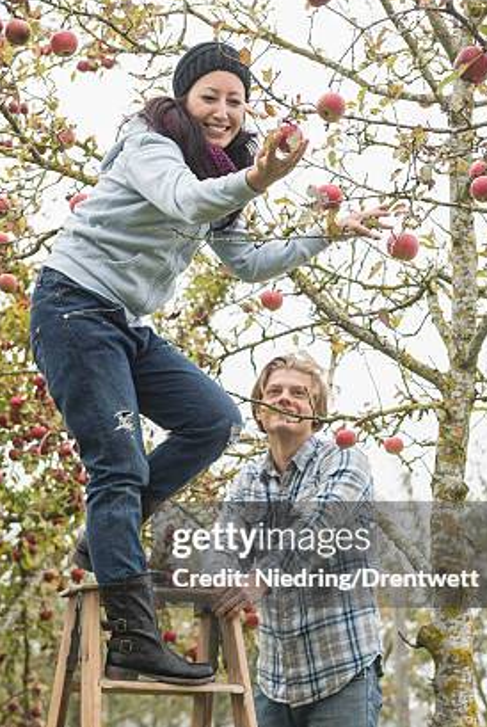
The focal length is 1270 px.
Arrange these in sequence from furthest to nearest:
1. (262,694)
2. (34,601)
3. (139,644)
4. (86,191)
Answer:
1. (34,601)
2. (86,191)
3. (262,694)
4. (139,644)

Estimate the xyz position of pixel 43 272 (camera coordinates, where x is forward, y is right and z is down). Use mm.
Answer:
(3324, -523, -237)

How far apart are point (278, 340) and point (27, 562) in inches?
88.6

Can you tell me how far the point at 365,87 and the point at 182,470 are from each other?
1.23m

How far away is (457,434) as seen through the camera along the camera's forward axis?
5.09m

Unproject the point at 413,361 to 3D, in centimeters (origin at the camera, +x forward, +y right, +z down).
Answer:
(511, 68, -1)

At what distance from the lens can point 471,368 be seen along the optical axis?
5.11m

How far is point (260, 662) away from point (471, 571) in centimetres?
149

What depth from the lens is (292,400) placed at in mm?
3979

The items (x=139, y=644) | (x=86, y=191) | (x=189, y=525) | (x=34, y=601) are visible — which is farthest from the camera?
(x=34, y=601)

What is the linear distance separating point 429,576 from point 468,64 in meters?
2.56

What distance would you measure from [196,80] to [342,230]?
69cm

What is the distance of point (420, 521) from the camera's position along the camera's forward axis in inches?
235

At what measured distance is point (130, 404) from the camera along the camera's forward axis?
10.5 feet

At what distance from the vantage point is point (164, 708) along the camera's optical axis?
2784 centimetres

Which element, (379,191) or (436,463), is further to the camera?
(436,463)

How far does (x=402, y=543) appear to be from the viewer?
16.6ft

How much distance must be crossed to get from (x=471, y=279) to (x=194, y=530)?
159 cm

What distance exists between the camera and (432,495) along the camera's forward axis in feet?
16.9

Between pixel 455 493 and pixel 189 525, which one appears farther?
pixel 189 525

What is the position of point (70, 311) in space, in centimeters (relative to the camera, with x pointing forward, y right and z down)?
(321, -44, -13)

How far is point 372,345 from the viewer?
502 centimetres
